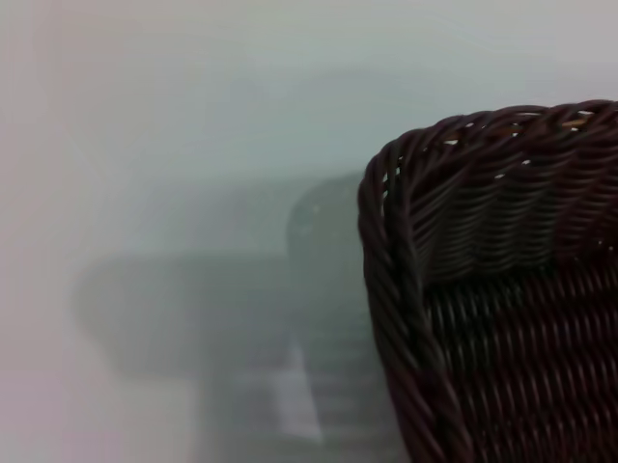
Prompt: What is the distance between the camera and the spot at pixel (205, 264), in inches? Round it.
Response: 12

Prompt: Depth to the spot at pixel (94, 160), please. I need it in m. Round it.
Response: 0.31

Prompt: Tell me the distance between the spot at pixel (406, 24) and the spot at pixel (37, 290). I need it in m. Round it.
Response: 0.28

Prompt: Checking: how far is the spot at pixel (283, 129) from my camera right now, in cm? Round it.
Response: 34

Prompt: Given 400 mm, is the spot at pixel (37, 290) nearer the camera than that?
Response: yes

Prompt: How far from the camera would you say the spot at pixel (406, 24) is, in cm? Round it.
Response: 40

